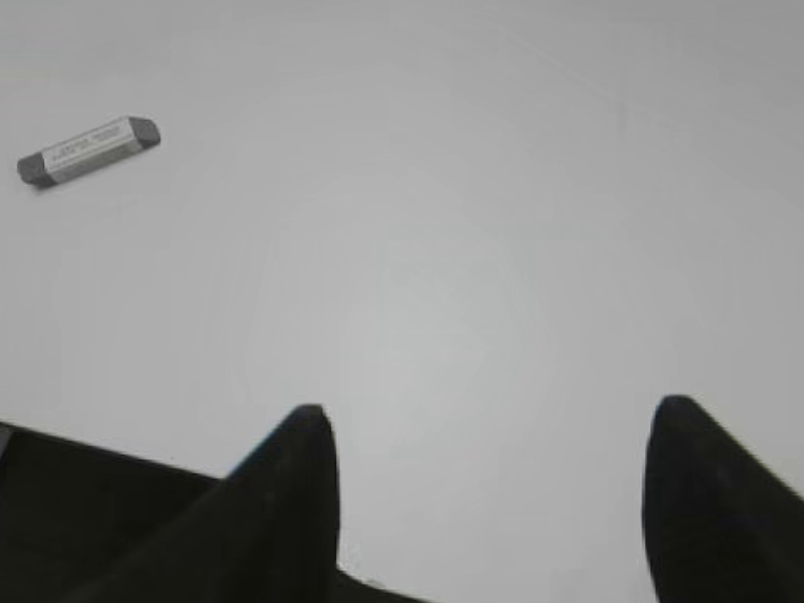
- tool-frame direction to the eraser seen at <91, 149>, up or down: Down.
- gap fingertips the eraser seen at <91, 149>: 0.367m.
